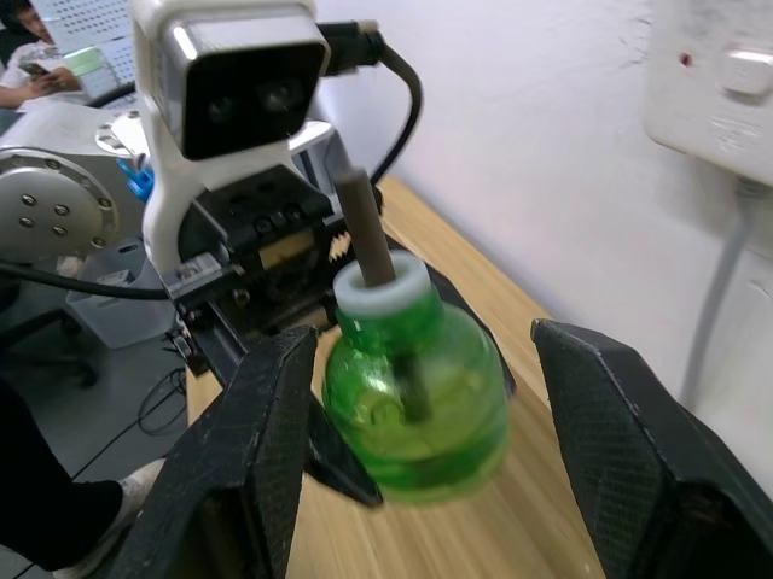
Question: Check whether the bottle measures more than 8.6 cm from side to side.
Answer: Nope

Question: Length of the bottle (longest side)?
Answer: Roughly 6.5 cm

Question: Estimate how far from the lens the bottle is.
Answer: Roughly 11.0 cm

